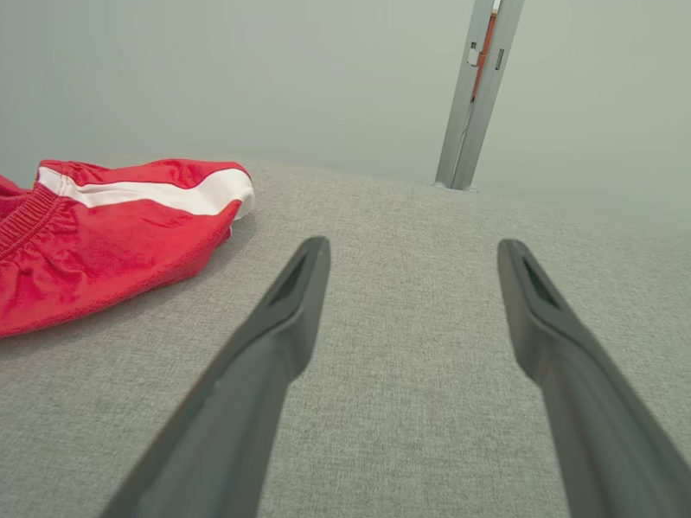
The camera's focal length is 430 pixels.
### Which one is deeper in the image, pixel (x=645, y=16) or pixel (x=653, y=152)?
Comparing pixel (x=653, y=152) with pixel (x=645, y=16), the object at greater depth is pixel (x=653, y=152).

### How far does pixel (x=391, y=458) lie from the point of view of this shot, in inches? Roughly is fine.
The distance from the camera to pixel (x=391, y=458) comes out to 8 inches.

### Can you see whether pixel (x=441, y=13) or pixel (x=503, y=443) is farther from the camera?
Of pixel (x=441, y=13) and pixel (x=503, y=443), the one farther from the camera is pixel (x=441, y=13).

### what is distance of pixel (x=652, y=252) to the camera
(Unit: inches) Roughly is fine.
Pixel (x=652, y=252) has a depth from the camera of 15 inches.

